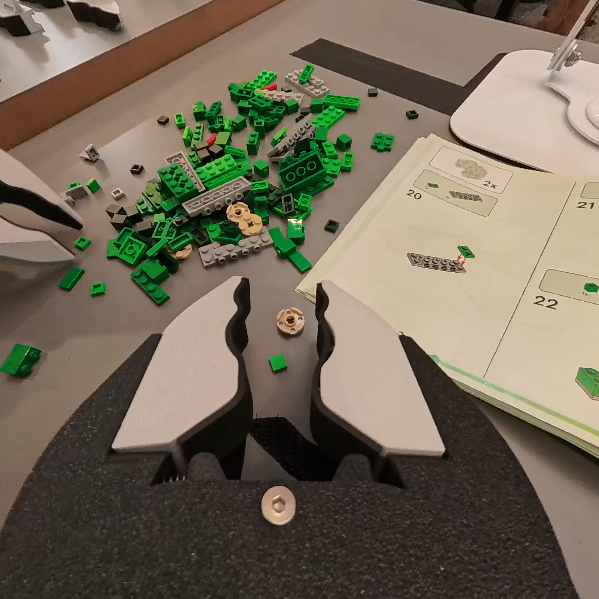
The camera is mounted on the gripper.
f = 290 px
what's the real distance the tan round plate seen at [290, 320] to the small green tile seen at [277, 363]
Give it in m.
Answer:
0.027 m.
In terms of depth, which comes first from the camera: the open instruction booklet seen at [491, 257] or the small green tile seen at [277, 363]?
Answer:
The small green tile.
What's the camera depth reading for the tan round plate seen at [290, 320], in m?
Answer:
0.170 m.
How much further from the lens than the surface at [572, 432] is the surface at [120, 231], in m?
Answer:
0.078 m.
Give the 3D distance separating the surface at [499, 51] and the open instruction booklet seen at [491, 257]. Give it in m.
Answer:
0.269 m.
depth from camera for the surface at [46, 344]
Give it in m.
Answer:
0.162 m.
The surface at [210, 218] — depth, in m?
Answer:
0.205 m.
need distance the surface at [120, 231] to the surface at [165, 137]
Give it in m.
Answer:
0.108 m.
